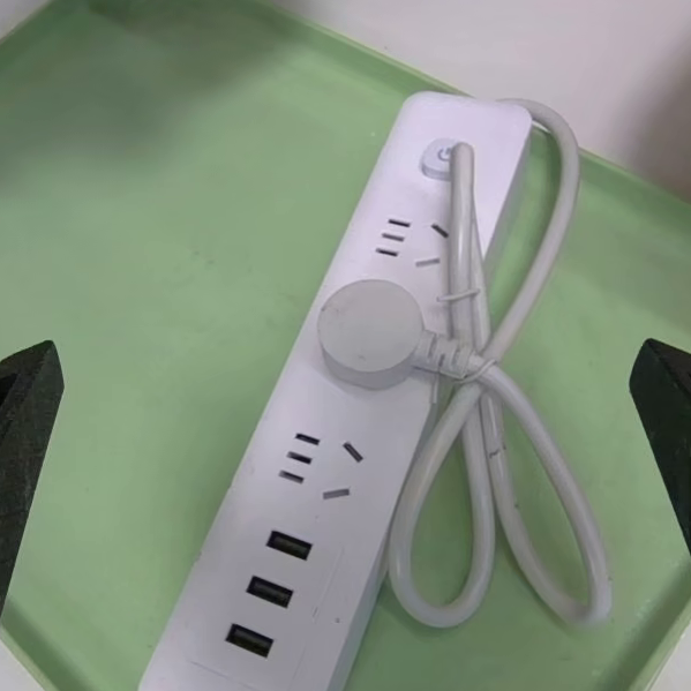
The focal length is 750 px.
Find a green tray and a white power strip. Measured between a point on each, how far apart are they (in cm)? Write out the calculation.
Green tray: at (102, 203), depth ≈ 32.4 cm
White power strip: at (260, 641), depth ≈ 20.2 cm
Difference in the image plane ≈ 16.7 cm
Depth difference = 32.4 - 20.2 = 12.2 cm
Straight-line distance = √(difference in the image plane² + depth difference²) = √(16.7² + 12.2²) = 20.7 cm
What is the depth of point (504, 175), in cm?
25.8
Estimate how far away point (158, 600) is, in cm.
24.2
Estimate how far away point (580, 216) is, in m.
0.28
